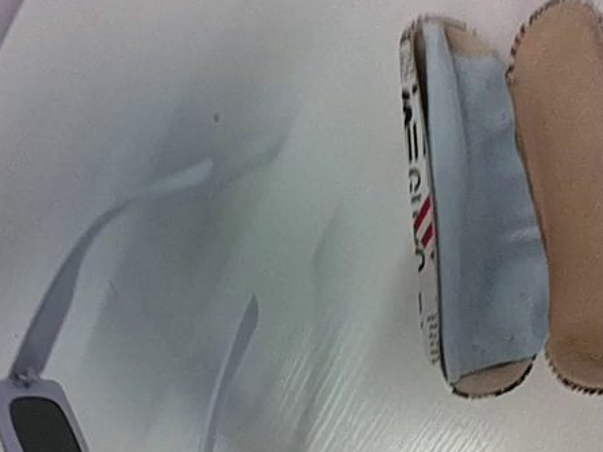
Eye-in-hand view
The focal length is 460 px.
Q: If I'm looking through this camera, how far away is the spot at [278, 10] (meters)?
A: approx. 0.270 m
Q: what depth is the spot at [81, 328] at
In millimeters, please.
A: approx. 291 mm
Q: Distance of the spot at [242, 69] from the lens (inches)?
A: approx. 10.7 in
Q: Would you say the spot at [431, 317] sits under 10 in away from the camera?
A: yes
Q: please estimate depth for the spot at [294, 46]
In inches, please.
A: approx. 10.3 in
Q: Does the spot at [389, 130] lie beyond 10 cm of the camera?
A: yes
